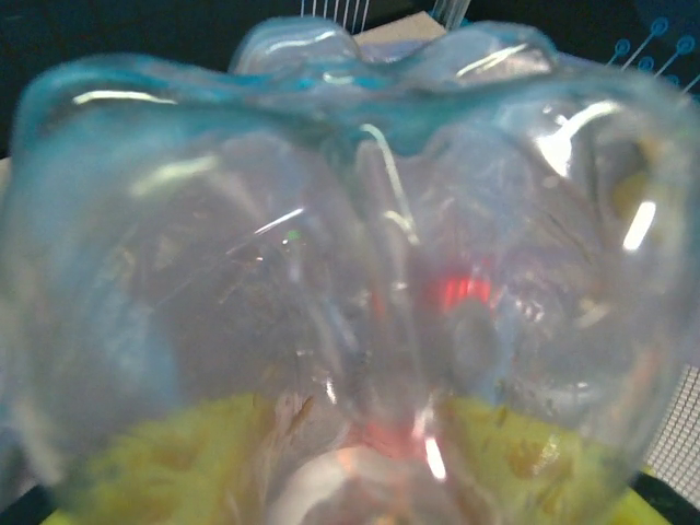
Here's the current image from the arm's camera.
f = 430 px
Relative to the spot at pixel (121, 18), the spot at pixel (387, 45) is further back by 21 centimeters.
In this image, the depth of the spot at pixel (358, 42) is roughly 59 centimeters.
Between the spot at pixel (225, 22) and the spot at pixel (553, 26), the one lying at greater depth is the spot at pixel (553, 26).
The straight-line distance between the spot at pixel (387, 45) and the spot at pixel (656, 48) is 33 centimeters.
